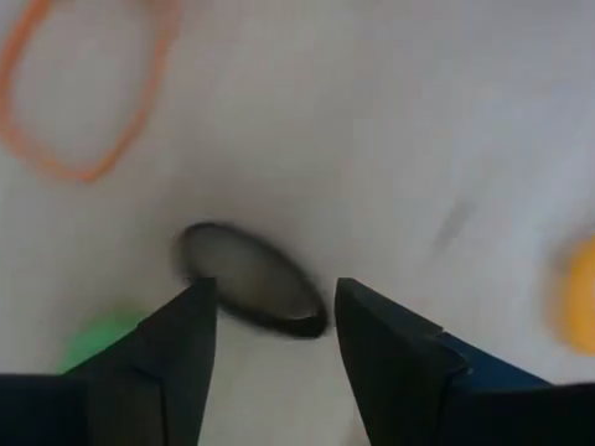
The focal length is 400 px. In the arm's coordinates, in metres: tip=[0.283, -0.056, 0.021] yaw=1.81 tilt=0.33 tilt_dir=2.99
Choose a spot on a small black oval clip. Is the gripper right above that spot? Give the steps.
Small black oval clip: pixel (253, 284)
Going straight down, the gripper lands at: (257, 279)
Error right in the image ≈ -0.001 m
Error up in the image ≈ -0.002 m
Image right, in the arm's axes = (cos(yaw), sin(yaw)) = (cos(1.81), sin(1.81)) = (-0.237, 0.972)
Image up, in the arm's axes = (-sin(yaw), cos(yaw)) = (-0.972, -0.237)
Move = error right × image right + error up × image up = -0.001 × (-0.237, 0.972) + (-0.002) × (-0.972, -0.237) = (0.002, 0.000) m
Goal = tip + move = (0.283, -0.056) + (0.002, 0.000) = (0.285, -0.056) m
Distance to move = √(0.002² + 0.000²) = 0.002 m
Lined up (within 0.02 m)? 0.002 < 0.02, so yes
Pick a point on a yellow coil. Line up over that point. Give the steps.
Yellow coil: pixel (594, 297)
Going straight down, the gripper lands at: (257, 279)
Error right in the image ≈ 0.131 m
Error up in the image ≈ -0.011 m
Image right, in the arm's axes = (cos(yaw), sin(yaw)) = (cos(1.81), sin(1.81)) = (-0.237, 0.972)
Image up, in the arm's axes = (-sin(yaw), cos(yaw)) = (-0.972, -0.237)
Move = error right × image right + error up × image up = 0.131 × (-0.237, 0.972) + (-0.011) × (-0.972, -0.237) = (-0.020, 0.130) m
Goal = tip + move = (0.283, -0.056) + (-0.020, 0.130) = (0.263, 0.074) m
Distance to move = √((-0.020)² + 0.130²) = 0.132 m
Already lined up (within 0.02 m)? 0.132 ≥ 0.02, so no
